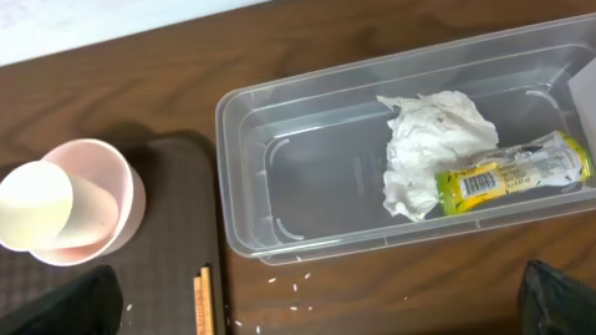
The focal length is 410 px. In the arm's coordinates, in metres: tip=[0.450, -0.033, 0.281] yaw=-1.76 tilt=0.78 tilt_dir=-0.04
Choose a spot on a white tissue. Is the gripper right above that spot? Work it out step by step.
White tissue: pixel (441, 127)
Spot straight below the gripper: (360, 294)
Gap right in the picture ≈ 0.078 m
Gap up in the picture ≈ 0.141 m
Picture right, in the arm's axes = (cos(yaw), sin(yaw)) = (cos(-1.76), sin(-1.76)) = (-0.188, -0.982)
Picture up, in the arm's axes = (-sin(yaw), cos(yaw)) = (0.982, -0.188)
Move = gap right × picture right + gap up × picture up = 0.078 × (-0.188, -0.982) + 0.141 × (0.982, -0.188) = (0.124, -0.103) m
Goal = tip + move = (0.450, -0.033) + (0.124, -0.103) = (0.574, -0.136) m
Distance to move = √(0.124² + (-0.103)²) = 0.161 m
Lined up (within 0.02 m)? 0.161 ≥ 0.02, so no
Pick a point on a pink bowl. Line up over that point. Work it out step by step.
Pink bowl: pixel (88, 158)
Spot straight below the gripper: (360, 294)
Gap right in the picture ≈ -0.262 m
Gap up in the picture ≈ 0.126 m
Picture right, in the arm's axes = (cos(yaw), sin(yaw)) = (cos(-1.76), sin(-1.76)) = (-0.188, -0.982)
Picture up, in the arm's axes = (-sin(yaw), cos(yaw)) = (0.982, -0.188)
Move = gap right × picture right + gap up × picture up = -0.262 × (-0.188, -0.982) + 0.126 × (0.982, -0.188) = (0.173, 0.234) m
Goal = tip + move = (0.450, -0.033) + (0.173, 0.234) = (0.623, 0.201) m
Distance to move = √(0.173² + 0.234²) = 0.291 m
Lined up before moving (within 0.02 m)? 0.291 ≥ 0.02, so no
